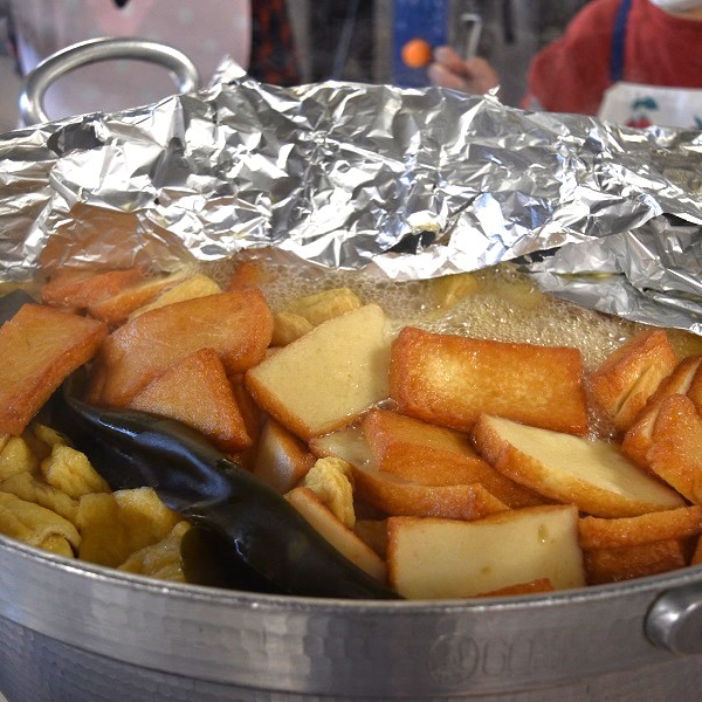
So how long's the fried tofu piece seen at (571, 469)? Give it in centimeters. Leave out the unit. 9.3
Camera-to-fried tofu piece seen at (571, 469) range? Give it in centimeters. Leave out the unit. 57.5
